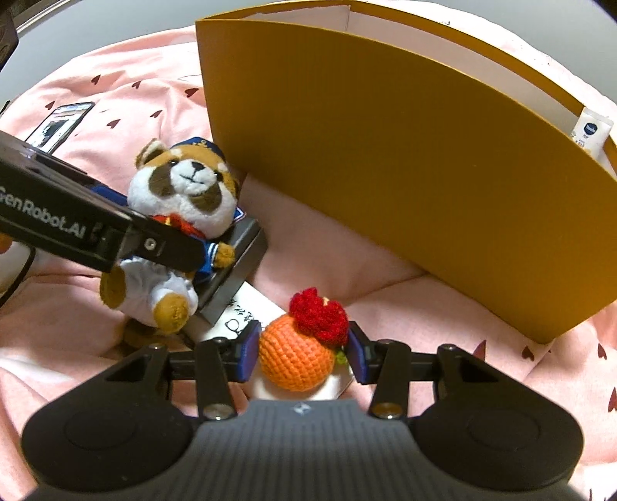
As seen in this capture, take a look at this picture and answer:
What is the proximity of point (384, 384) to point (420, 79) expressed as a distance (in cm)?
11.0

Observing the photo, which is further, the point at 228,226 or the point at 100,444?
the point at 228,226

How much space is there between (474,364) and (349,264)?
125mm

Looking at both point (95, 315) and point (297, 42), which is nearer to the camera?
point (297, 42)

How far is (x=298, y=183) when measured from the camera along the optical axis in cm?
18.4

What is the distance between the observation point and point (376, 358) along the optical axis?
0.099 metres

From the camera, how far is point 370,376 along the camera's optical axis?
3.77 inches

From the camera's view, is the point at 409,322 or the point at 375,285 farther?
the point at 375,285

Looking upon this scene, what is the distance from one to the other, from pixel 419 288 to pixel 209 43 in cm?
20.6

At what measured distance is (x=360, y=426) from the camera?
50mm

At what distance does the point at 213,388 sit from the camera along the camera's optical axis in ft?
0.218

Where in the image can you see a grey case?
(235, 265)

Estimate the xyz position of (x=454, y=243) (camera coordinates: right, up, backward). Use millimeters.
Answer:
(81, 8, -139)

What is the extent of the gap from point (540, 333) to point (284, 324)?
159 mm

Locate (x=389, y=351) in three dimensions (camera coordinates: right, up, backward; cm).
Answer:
(3.0, -3.2, -9.3)

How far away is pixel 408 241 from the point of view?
161 millimetres

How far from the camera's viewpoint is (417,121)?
0.350ft

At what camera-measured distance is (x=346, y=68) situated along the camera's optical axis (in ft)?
0.350

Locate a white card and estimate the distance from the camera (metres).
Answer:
(251, 308), 0.171 metres
